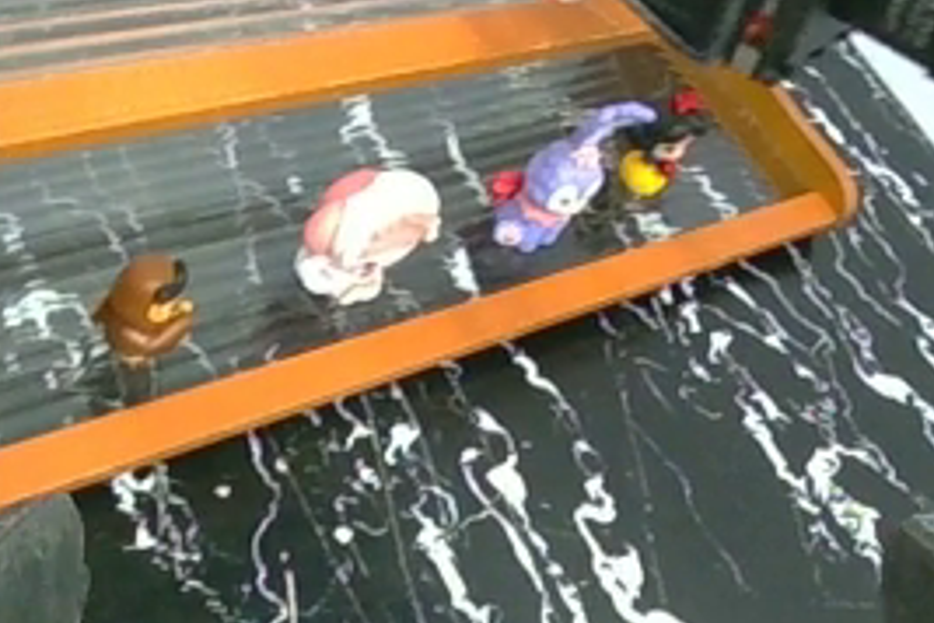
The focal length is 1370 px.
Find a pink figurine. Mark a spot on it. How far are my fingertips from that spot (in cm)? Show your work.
Where the fingertips would meet: at (487, 544), depth ≈ 14.9 cm
Pink figurine: at (372, 222), depth ≈ 51.7 cm
Ahead = object depth - fingertip depth = 51.7 - 14.9 = 36.8 cm
Right of the fingertips ≈ -4.8 cm
Down from the fingertips ≈ -7.4 cm
Distance = √(ahead² + right² + down²) = √(36.8² + (-4.8)² + (-7.4)²) = 37.8 cm
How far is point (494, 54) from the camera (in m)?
0.47
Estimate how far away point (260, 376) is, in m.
0.52
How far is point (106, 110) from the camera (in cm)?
38.1
